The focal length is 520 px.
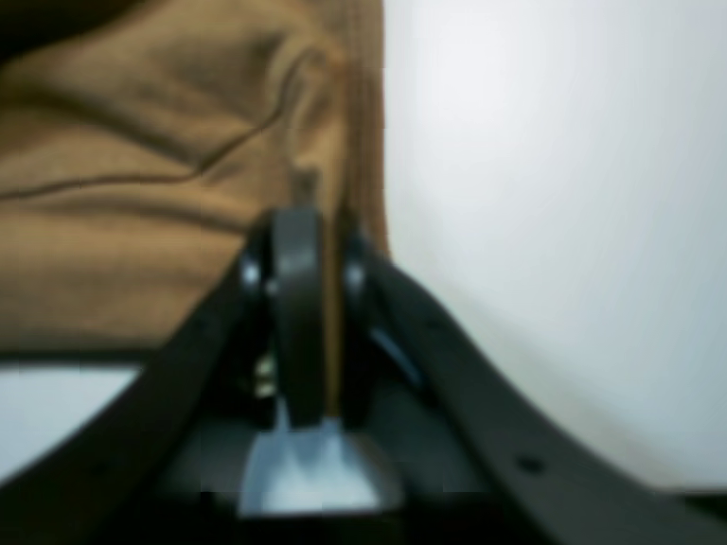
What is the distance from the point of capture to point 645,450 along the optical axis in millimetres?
113

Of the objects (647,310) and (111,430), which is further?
(647,310)

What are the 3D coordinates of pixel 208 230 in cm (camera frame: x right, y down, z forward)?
(-3.7, -1.0, 12.3)

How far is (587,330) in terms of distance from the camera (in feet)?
0.383

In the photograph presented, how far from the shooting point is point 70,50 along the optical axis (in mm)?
128

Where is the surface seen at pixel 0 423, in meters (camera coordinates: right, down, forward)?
(-0.093, 0.039, 0.124)

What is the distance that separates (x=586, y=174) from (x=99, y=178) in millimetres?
115

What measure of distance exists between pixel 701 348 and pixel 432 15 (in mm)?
94

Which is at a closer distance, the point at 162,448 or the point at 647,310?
the point at 162,448

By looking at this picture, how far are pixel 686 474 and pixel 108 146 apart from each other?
152 mm

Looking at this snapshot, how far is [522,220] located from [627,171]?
0.024 metres

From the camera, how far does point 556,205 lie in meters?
0.117

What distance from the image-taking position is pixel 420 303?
90mm

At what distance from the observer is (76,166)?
127 mm

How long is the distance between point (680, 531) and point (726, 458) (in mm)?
76

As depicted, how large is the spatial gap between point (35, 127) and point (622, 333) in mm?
151

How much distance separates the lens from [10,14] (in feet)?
0.410

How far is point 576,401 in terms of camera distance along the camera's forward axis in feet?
0.378

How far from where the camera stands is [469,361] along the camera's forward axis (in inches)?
3.01

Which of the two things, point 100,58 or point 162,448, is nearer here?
point 162,448

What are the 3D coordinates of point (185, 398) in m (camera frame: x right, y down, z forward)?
(-0.024, 0.017, 0.067)
